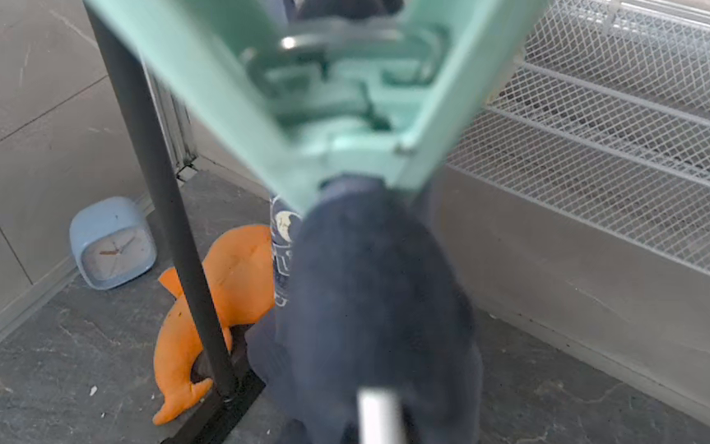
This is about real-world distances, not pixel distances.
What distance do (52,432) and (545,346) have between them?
568 mm

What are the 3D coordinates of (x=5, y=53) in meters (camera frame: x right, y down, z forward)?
(-0.414, -0.192, 0.669)

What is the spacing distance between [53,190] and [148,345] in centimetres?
26.1

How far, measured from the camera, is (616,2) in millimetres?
420

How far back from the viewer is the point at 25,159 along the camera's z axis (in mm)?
751

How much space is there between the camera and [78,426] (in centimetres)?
66.7

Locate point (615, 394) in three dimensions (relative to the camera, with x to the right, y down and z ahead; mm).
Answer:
(306, 183, 658)

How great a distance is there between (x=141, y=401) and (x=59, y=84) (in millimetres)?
392

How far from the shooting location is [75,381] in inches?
27.55

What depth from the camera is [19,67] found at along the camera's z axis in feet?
2.264

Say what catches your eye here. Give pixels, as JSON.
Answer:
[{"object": "mint clothespin", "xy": [341, 117]}]

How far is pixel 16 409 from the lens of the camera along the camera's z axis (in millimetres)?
681

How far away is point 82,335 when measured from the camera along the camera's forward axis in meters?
0.736

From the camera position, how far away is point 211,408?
0.633m
